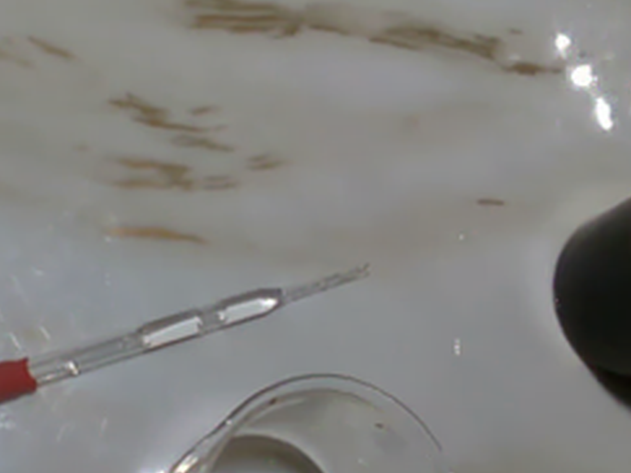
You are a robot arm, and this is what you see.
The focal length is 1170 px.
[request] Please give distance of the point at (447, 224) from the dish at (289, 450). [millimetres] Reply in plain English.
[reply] A string stretched from the point at (447, 224) to the dish at (289, 450) would measure 88 millimetres.
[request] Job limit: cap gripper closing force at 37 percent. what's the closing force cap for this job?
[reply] 37 percent
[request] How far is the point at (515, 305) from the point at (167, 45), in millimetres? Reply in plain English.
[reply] The direct distance between the point at (515, 305) and the point at (167, 45) works out to 130 millimetres.
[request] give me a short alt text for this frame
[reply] A clear, slender tool with a red end lies near a round transparent object, with a dark rounded shape at the right edge.
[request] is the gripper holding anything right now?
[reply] No grasp is visible; the dark rounded shape at the right edge, possibly a gripper finger, isn't touching anything in view.
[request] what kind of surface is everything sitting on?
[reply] Pale, marble-look surface with brown streaks
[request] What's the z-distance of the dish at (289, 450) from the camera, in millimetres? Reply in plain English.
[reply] From where the picture was taken, the dish at (289, 450) is about 326 millimetres away.
